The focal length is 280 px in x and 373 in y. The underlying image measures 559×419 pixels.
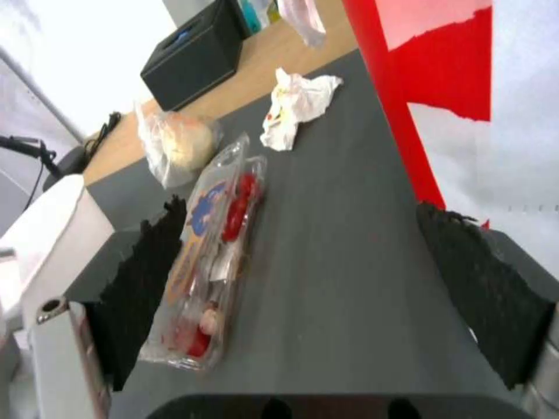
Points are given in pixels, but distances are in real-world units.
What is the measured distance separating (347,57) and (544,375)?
0.434m

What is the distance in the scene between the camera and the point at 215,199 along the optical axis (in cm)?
34.0

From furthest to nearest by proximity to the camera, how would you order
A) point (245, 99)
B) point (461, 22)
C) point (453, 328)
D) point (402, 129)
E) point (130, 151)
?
point (130, 151)
point (245, 99)
point (453, 328)
point (402, 129)
point (461, 22)

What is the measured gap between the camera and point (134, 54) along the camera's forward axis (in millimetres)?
793

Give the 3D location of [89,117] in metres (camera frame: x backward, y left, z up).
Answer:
(-0.955, 0.656, 0.235)

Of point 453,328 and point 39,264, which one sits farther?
point 39,264

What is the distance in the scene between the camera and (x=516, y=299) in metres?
0.074

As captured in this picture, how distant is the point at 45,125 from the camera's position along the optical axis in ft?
3.052

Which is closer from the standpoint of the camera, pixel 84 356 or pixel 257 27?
pixel 84 356

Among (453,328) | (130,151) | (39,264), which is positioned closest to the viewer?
(453,328)

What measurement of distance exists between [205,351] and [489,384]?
22.1 cm

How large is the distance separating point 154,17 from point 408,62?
783mm

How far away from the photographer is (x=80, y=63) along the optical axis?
83.4 cm

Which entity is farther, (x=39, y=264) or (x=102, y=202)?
(x=102, y=202)

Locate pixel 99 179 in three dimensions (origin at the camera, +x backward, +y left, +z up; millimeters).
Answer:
(-704, 458, 57)

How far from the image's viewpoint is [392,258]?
248mm

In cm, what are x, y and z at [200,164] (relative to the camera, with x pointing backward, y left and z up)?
(-45.1, 13.0, 5.4)

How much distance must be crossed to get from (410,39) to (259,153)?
1.042ft

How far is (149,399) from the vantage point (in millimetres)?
294

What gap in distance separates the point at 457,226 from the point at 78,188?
0.507 m

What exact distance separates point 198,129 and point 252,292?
9.29 inches

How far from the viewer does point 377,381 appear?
208 millimetres

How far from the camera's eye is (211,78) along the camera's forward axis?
64.6 cm
